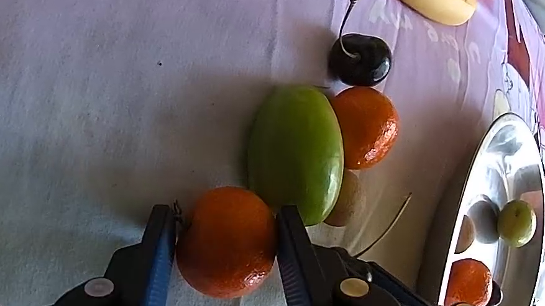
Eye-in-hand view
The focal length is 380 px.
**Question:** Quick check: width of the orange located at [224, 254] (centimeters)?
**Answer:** Maybe 3.0 cm.

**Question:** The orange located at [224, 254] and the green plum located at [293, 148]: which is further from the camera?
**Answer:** It's the green plum.

